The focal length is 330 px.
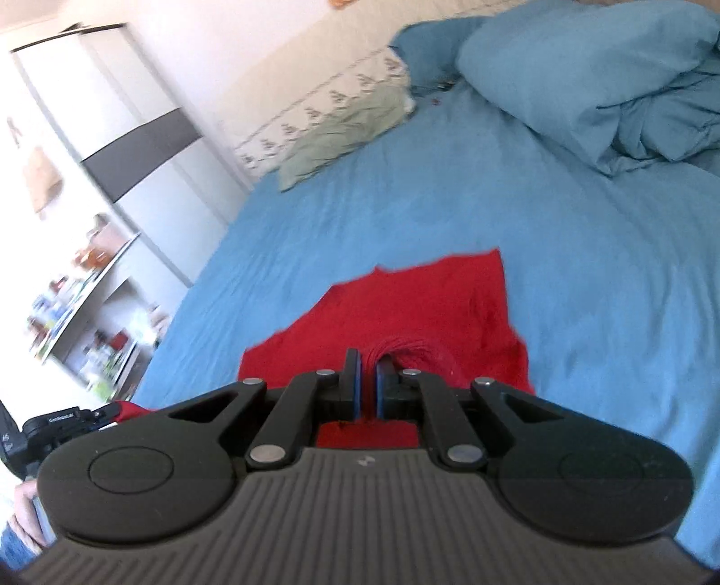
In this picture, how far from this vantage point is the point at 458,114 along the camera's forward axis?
2.944 ft

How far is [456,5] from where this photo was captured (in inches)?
42.90

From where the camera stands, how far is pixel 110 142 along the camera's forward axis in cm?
111.2

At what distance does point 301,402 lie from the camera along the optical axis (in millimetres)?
79

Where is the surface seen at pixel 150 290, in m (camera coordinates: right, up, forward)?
(-0.851, -0.029, 1.126)

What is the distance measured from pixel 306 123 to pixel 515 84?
4.259 ft

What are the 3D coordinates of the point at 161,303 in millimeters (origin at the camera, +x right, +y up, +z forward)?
(-819, -78, 1156)

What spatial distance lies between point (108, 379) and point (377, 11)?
2.035m

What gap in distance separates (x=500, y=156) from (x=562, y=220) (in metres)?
0.254

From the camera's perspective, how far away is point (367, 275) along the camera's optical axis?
58.7cm

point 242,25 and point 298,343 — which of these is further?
point 242,25

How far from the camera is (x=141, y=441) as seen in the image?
0.171 feet

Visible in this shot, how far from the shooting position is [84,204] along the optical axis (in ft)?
3.284

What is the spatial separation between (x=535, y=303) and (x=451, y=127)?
2.278 ft

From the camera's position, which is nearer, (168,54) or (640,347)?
(640,347)

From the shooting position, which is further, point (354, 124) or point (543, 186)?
point (354, 124)

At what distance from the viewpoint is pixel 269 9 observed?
1245mm

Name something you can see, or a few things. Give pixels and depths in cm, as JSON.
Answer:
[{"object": "blue bed cover", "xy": [585, 270], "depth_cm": 33.3}, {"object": "shelves", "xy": [86, 315], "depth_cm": 113.5}, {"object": "red knit garment", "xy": [428, 306], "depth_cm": 44.2}]
